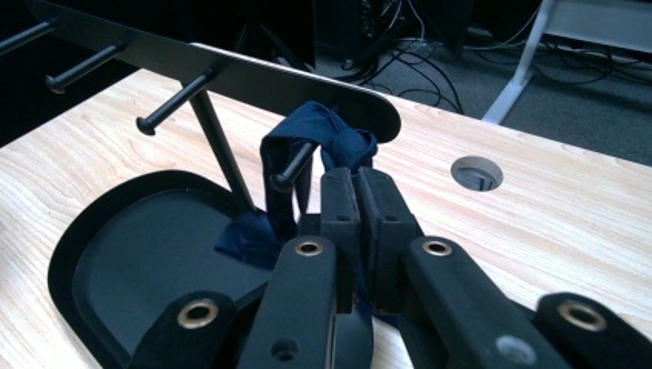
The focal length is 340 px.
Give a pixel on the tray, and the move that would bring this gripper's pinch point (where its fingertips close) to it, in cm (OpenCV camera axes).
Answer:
(139, 254), offset (-18.1, 5.9, 19.6)

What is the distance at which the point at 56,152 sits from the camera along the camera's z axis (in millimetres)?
429

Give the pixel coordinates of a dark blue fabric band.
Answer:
[339,139]

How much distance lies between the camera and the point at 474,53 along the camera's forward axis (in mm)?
1650

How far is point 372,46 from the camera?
1535 millimetres

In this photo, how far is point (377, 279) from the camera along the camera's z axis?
0.081 m

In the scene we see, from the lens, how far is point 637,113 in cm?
126.9

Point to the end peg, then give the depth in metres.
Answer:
(297, 165), 0.095 metres

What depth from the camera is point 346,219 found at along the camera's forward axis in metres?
0.081

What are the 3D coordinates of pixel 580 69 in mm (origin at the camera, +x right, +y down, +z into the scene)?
(1139, -510, 1480)

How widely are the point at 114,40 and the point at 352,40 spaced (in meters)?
1.442

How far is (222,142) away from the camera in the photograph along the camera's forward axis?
218 mm

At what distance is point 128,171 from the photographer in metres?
0.391

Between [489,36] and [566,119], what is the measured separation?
0.658m

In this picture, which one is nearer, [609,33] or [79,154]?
[79,154]

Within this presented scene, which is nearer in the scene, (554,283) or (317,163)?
(554,283)

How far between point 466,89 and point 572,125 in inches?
16.61

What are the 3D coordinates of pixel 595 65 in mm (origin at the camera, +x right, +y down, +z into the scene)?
(1217, -535, 1493)

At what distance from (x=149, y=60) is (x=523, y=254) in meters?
0.300
